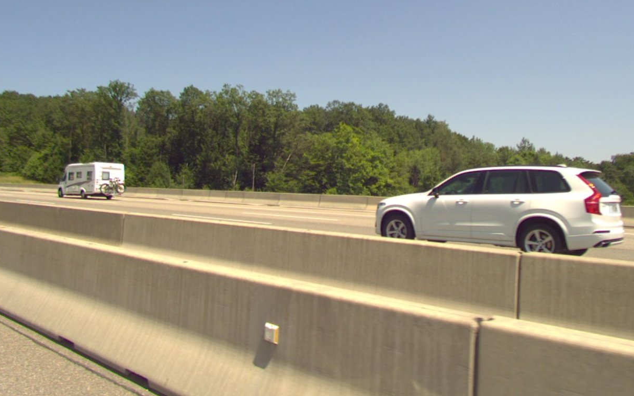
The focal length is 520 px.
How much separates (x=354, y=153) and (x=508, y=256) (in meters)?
59.2

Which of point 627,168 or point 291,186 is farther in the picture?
point 291,186

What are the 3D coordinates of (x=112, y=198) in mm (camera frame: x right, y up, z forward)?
(-14145, -1, 36274)

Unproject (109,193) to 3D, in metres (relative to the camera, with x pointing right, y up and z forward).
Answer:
(-14.06, 0.33, 35.37)

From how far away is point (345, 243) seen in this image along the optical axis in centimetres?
1194

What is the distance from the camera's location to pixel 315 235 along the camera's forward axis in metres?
14.1

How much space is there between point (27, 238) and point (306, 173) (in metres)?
67.5

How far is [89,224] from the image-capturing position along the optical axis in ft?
28.2

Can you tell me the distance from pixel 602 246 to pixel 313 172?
71.4 metres

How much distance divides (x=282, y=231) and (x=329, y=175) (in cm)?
6204

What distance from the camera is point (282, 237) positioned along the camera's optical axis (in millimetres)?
13241

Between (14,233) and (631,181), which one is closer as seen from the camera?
(631,181)

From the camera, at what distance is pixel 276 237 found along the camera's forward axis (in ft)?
43.5

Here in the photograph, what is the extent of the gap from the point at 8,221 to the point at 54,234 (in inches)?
95.8

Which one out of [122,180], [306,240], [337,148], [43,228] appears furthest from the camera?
[337,148]

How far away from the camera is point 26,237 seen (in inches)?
400

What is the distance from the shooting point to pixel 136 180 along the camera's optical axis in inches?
1427

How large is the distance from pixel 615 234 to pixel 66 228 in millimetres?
9158

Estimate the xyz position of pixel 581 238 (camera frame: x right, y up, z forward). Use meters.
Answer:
(4.39, -0.65, 8.69)

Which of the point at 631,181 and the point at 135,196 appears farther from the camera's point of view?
the point at 135,196

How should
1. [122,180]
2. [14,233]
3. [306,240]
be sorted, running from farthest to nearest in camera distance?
[122,180] → [306,240] → [14,233]

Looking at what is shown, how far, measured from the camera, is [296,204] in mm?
32482

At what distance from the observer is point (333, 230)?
51.7ft
